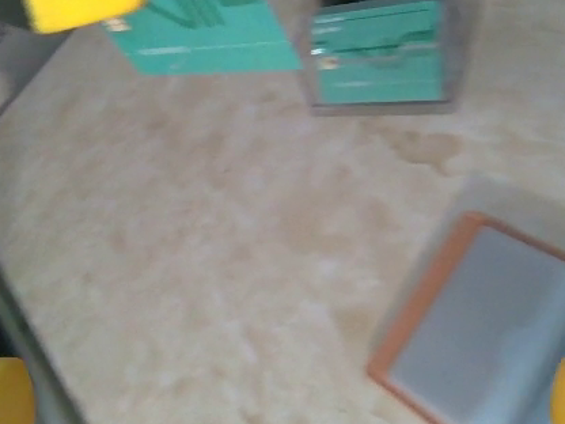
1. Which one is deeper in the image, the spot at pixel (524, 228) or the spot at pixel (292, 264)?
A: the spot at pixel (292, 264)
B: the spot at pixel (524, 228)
A
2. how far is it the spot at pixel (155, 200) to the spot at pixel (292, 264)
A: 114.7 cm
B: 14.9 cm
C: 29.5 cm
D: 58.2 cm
B
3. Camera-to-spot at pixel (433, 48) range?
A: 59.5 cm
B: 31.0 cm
B
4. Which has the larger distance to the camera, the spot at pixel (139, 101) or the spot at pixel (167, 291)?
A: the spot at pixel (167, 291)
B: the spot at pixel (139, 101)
B
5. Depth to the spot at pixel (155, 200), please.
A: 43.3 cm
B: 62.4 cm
A
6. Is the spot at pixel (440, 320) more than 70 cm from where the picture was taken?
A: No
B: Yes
A
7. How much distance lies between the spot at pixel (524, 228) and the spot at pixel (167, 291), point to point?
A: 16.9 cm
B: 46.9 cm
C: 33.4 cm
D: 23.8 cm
D
